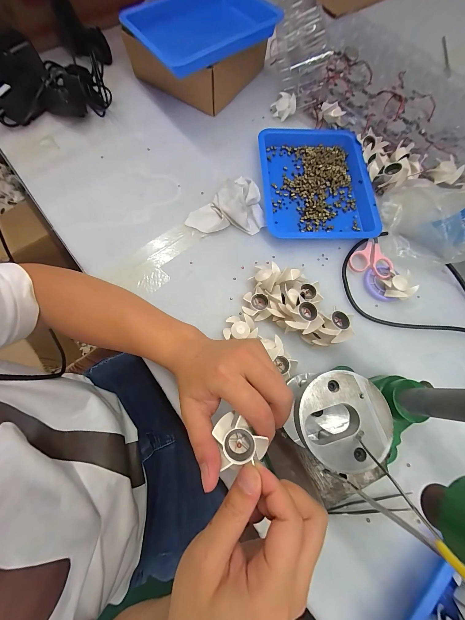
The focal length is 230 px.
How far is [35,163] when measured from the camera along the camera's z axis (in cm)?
38.5

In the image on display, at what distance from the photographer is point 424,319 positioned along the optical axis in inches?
12.80

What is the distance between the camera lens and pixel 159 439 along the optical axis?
42.0cm

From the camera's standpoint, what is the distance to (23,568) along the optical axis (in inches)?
7.02

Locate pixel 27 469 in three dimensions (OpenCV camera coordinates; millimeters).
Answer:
(-187, 146, 211)

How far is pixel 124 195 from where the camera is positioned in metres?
0.365

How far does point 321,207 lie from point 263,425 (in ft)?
1.124

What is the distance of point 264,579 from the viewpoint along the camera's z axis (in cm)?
13.6

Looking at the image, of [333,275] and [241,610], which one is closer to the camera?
[241,610]

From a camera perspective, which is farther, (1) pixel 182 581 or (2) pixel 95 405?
(2) pixel 95 405

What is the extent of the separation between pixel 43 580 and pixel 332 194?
557 millimetres

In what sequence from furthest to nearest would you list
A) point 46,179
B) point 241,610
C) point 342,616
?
point 46,179
point 342,616
point 241,610

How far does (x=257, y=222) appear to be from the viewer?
14.22 inches

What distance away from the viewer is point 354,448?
0.601ft

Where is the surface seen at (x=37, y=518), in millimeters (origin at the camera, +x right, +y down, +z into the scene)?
(-172, 183, 203)

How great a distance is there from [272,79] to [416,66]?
0.299m

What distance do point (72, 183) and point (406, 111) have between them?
587 millimetres

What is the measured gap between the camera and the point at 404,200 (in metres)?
0.354

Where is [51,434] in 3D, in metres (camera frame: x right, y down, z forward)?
(-0.213, 0.147, 0.272)

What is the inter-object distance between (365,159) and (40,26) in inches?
25.77

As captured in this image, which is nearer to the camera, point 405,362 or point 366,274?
point 405,362

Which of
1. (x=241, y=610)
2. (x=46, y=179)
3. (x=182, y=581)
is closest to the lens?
(x=241, y=610)

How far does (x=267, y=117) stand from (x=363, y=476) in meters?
0.578
